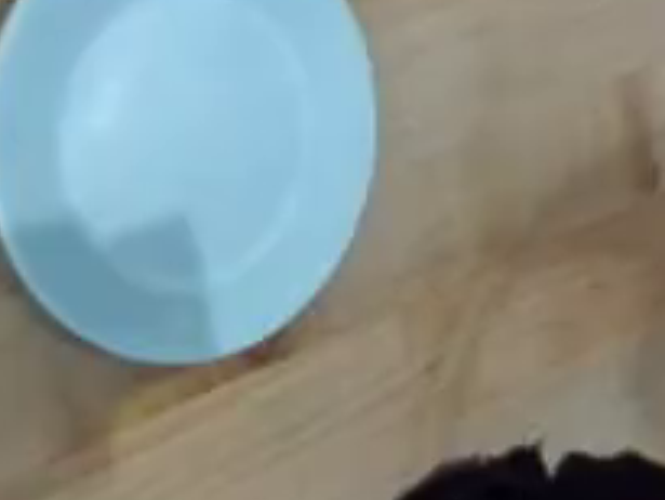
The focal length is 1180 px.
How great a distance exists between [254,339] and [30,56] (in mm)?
96

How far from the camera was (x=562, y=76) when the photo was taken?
39.2 cm

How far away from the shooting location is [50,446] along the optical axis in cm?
29.8

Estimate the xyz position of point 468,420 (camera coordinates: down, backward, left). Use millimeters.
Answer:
(57, -392, -45)

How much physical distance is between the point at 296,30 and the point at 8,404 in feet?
0.402

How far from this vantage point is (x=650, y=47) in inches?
16.39

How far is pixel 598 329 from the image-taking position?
42.5cm

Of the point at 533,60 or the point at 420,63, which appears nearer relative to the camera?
the point at 420,63

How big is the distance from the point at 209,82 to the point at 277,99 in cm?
2.1

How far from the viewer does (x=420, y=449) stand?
1.247ft

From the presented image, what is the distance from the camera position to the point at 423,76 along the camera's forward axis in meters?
0.356

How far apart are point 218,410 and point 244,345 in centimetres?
2.2

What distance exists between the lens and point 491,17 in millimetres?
369

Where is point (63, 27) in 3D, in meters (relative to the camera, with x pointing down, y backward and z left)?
(-0.051, -0.280, 0.063)

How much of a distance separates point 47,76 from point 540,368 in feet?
0.677

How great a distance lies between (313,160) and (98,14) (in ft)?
0.240

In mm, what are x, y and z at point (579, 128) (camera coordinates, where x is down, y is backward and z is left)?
(-39, -402, -81)

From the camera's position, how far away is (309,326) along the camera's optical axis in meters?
0.345

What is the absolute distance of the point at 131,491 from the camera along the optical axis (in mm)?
315
